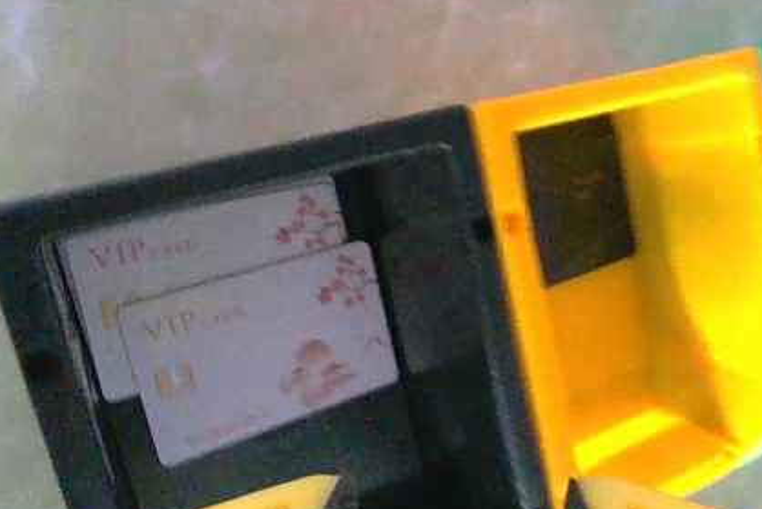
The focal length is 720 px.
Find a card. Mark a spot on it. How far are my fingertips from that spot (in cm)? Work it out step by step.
Where the fingertips would meet: pixel (460, 466), depth: about 9.5 cm
Card: pixel (247, 353), depth: about 24.1 cm
Forward = object depth - fingertip depth = 24.1 - 9.5 = 14.6 cm
Right of the fingertips: about -7.0 cm
Down from the fingertips: about 0.8 cm
Straight-line distance = sqrt(forward^2 + right^2 + down^2) = sqrt(14.6^2 + (-7.0)^2 + 0.8^2) = 16.2 cm
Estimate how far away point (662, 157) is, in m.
0.291
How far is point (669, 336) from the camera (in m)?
0.314
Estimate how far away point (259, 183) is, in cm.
17.2
